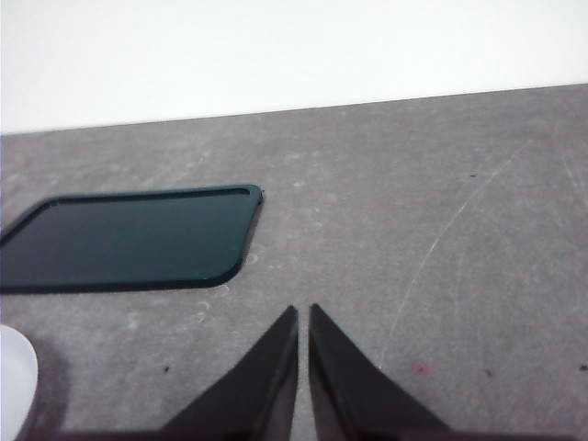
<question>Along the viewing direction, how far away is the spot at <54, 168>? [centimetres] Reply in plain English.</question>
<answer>The distance between the lens and the spot at <54, 168> is 59.3 centimeters.</answer>
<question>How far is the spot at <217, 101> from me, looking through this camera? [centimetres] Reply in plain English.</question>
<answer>The spot at <217, 101> has a depth from the camera of 70.5 centimeters.</answer>
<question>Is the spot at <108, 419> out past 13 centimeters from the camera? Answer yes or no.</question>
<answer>Yes</answer>
